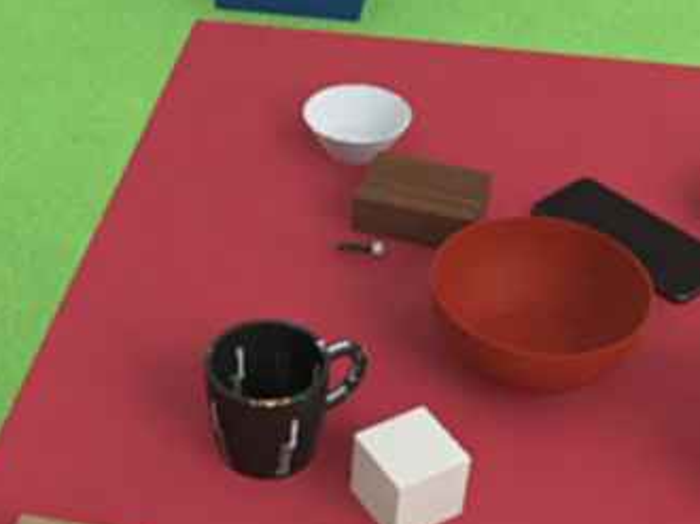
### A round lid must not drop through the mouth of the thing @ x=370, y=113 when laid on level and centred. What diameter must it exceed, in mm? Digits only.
84

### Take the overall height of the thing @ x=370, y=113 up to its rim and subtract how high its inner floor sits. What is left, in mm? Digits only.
27

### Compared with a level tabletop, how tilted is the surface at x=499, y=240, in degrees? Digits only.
82

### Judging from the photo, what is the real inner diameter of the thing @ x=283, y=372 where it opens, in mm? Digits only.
67

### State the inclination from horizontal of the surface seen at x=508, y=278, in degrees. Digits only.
51

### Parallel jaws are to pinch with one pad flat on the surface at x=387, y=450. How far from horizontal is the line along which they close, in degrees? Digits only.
89

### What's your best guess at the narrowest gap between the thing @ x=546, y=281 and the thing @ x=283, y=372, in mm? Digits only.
55

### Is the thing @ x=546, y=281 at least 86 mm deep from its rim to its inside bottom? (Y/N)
N.

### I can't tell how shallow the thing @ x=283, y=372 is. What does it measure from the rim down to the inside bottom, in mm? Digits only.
69

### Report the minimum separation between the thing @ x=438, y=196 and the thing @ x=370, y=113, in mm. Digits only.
10

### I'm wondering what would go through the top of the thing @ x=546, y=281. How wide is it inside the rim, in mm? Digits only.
140

